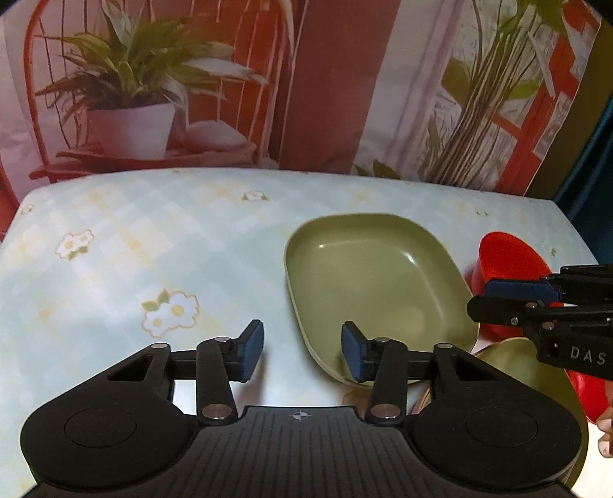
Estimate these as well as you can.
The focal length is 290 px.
**depth of the red bowl @ (506,261)
Use millimetres. A rough figure will do.**
224 mm

**Which is nearer to the camera, would you say: the spot at (409,100) or the green rounded-square plate @ (368,284)?**
the green rounded-square plate @ (368,284)

**camera to the spot at (112,197) distance pls
Use millimetres. A rough figure will do.**
246 mm

**Relative to the camera, is the spot at (260,311) nearer than the spot at (269,22)?**
yes

**what is distance of the table @ (153,245) to the camera
Use millimetres. A rough figure will do.**
213 mm

**Tell me the distance from the viewpoint to the spot at (152,32). Use millimetres. A rough figure will do.**
208 mm

**At what distance from the camera does the spot at (331,71) appear in millimetres? A rough figure will do.**
279 mm

**what depth is the spot at (416,328) at
Use millimetres. A rough figure will do.**
184 mm

